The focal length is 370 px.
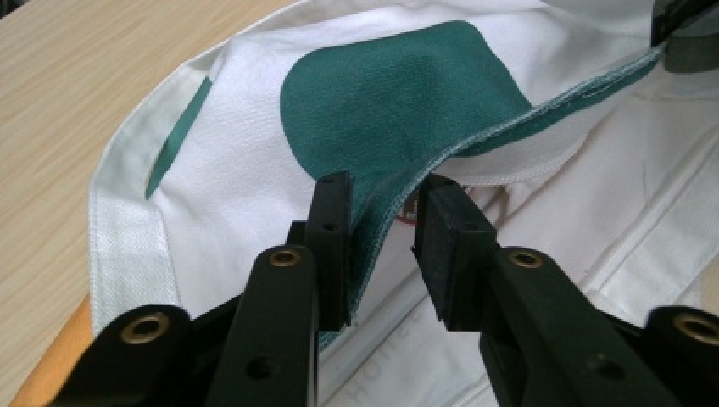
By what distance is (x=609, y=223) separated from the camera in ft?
0.667

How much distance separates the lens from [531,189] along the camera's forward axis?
0.205m

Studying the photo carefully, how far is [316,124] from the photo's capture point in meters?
0.152

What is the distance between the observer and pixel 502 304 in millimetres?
70

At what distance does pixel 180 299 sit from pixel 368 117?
11.9 cm

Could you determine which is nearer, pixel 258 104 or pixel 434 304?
pixel 434 304

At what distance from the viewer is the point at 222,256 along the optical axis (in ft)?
0.569

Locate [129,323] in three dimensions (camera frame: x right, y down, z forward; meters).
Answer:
(-0.038, 0.020, 0.061)

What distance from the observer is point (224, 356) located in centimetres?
5.3

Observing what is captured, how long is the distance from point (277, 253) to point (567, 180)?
0.641ft

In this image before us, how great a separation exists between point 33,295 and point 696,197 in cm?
39.1

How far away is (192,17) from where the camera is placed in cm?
31.7

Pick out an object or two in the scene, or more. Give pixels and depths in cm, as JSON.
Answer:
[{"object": "white cloth bag", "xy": [255, 170], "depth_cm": 16.6}]

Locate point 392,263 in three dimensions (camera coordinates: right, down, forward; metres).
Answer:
(0.019, 0.035, 0.213)

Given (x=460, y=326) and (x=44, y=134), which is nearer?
(x=460, y=326)

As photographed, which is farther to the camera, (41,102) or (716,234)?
(41,102)

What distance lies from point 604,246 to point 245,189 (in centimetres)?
18.9

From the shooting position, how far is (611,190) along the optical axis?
0.211m
